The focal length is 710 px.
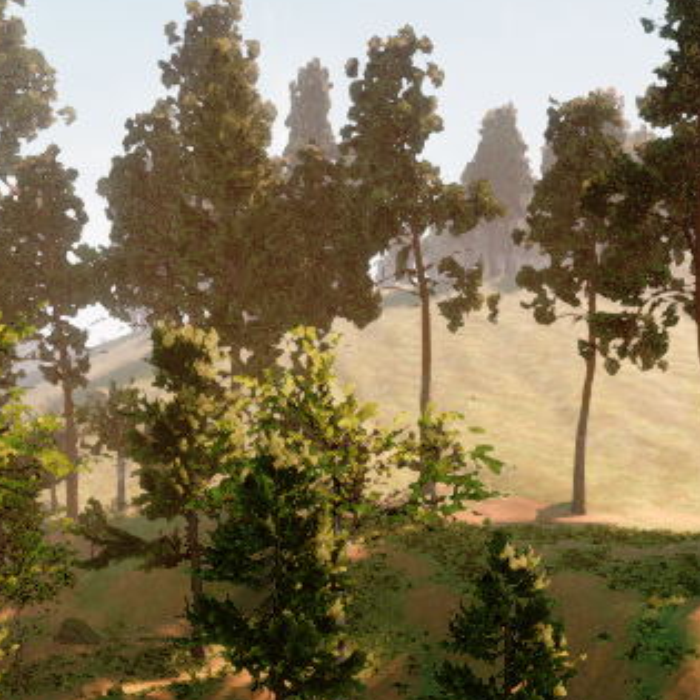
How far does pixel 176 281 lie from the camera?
51.1 m

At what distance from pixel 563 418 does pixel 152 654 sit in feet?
131

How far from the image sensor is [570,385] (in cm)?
6580

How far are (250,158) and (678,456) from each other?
37.0 meters

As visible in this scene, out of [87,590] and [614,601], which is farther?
[87,590]

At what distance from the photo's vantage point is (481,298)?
43735mm

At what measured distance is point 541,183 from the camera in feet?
139

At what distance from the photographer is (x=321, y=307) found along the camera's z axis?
48.7 m

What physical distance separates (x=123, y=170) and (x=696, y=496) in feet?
153

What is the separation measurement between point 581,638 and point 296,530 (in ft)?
36.6

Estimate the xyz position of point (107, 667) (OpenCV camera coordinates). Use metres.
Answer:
(-9.42, 12.40, 27.42)

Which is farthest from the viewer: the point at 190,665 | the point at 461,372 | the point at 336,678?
the point at 461,372

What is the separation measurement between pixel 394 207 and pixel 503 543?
2884 cm

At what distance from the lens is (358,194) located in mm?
45289

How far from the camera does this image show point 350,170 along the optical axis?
47467 millimetres

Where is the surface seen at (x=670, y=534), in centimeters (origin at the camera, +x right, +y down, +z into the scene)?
(1539, 886, 3364)

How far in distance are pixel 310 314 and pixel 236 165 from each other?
11.6 metres

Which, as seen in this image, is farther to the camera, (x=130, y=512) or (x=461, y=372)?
(x=461, y=372)

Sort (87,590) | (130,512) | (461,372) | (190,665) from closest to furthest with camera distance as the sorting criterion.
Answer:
(190,665), (87,590), (130,512), (461,372)

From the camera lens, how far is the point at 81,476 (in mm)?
72724

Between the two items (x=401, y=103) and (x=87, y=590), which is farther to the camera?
(x=401, y=103)

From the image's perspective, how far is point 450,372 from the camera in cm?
7790

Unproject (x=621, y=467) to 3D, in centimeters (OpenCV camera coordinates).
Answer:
(1884, 818, 4879)
